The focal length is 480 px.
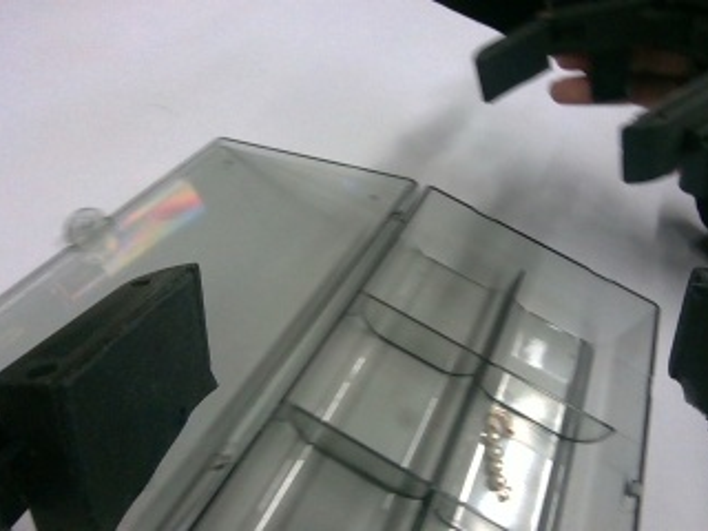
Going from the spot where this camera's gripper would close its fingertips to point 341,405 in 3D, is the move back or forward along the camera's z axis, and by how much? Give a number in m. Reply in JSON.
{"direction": "forward", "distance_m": 0.092}

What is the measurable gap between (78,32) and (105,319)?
13.25 inches

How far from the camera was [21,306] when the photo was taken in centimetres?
20.8

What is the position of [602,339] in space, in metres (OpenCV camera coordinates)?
(0.135, 0.040, 0.250)

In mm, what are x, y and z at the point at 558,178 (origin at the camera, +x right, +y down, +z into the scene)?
(146, -62, 331)

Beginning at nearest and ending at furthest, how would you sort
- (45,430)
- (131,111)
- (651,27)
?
(45,430) → (651,27) → (131,111)

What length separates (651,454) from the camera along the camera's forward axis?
21.5 centimetres

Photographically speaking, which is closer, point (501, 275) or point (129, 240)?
point (129, 240)

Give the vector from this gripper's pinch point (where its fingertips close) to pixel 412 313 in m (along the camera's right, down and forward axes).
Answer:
(0.011, 0.016, 0.127)

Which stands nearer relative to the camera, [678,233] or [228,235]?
[228,235]

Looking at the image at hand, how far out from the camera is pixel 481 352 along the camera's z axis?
231 mm

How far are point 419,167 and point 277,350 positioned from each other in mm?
158

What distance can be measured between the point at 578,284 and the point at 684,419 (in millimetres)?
87

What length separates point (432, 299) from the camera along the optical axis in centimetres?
24.7

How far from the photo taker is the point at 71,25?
0.332 meters

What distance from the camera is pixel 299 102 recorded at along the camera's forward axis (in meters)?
0.328

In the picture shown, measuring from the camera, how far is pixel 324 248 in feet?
0.836

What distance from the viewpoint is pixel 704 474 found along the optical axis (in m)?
0.213

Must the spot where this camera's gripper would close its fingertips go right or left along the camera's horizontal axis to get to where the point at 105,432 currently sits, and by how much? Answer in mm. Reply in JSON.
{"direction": "left", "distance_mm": 51}

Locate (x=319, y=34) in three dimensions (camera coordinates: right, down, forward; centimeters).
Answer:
(-2.7, -18.5, 38.8)

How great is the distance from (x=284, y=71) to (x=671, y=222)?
0.975 feet

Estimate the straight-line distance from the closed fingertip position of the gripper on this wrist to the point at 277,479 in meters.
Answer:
0.112

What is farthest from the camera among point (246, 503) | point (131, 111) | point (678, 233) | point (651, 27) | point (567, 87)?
point (678, 233)

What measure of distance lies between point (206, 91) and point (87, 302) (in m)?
0.165

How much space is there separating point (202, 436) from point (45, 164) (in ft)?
0.547

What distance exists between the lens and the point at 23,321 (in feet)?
0.669

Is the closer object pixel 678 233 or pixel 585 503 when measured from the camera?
pixel 585 503
